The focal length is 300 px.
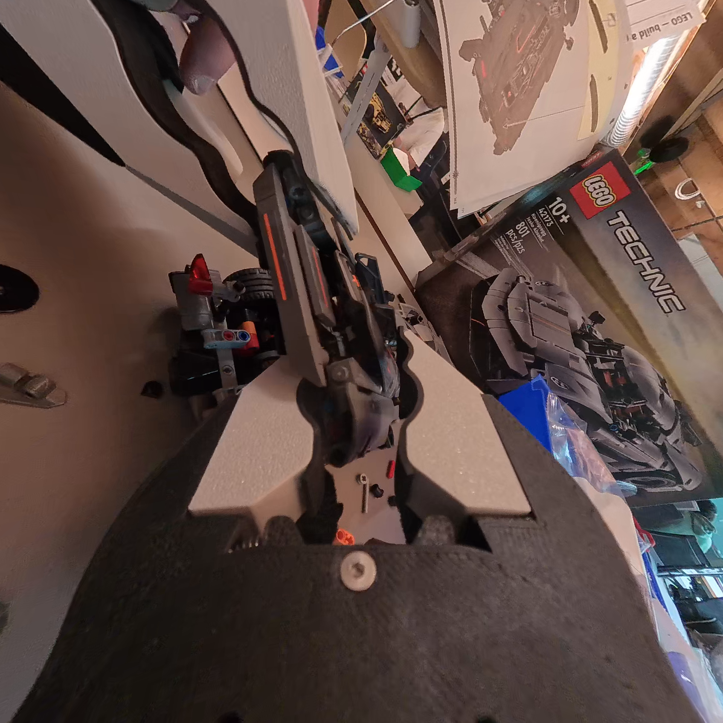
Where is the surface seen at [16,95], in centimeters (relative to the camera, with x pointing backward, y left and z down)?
(-16.8, 19.1, -14.7)

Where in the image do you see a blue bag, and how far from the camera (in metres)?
[524, 403], 0.319 metres

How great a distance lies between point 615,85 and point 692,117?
6.574m

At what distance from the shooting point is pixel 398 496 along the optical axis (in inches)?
3.16

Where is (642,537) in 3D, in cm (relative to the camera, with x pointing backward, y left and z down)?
(-26.8, -24.8, 15.6)

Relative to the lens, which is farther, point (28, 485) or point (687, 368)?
point (687, 368)

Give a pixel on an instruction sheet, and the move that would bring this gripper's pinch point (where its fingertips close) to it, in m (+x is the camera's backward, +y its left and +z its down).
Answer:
[520,78], offset (-0.104, -0.134, -0.224)

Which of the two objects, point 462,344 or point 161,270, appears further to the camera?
point 462,344

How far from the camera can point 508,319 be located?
399mm

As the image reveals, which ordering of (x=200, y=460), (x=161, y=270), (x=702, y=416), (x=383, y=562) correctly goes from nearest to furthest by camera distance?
1. (x=383, y=562)
2. (x=200, y=460)
3. (x=161, y=270)
4. (x=702, y=416)

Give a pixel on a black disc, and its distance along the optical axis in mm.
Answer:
(11, 291), 131 mm

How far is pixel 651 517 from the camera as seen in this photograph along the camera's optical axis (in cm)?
265.0

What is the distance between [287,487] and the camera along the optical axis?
0.219 ft

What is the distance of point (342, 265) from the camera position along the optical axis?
0.377 ft

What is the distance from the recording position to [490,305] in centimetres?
40.8

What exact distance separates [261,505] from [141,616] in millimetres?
23

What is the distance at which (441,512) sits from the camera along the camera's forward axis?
2.65 inches

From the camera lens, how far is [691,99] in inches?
122.81

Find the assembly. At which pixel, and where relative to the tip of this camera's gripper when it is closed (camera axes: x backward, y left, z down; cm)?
(289, 281), offset (6.0, 2.2, -0.9)

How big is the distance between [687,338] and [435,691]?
16.99 inches

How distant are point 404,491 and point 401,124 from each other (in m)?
2.208
